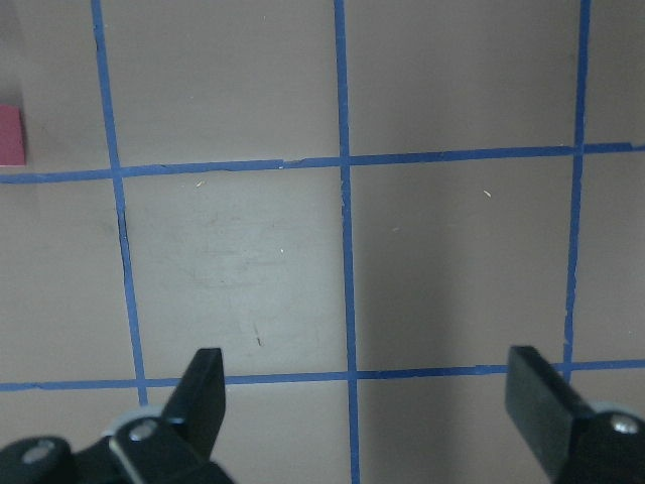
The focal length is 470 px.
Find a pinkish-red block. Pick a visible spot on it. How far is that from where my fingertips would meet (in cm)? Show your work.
Where the fingertips would meet: at (364, 355), depth ≈ 15.9 cm
Pinkish-red block: at (9, 137), depth ≈ 46.8 cm
Forward = object depth − fingertip depth = 46.8 − 15.9 = 30.9 cm
Right of the fingertips ≈ -33.2 cm
Down from the fingertips ≈ -14.1 cm
Distance = √(forward² + right² + down²) = √(30.9² + (-33.2)² + (-14.1)²) = 47.5 cm
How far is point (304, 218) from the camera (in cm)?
49.8
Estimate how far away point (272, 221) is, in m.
0.499
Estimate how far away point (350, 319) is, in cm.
51.7
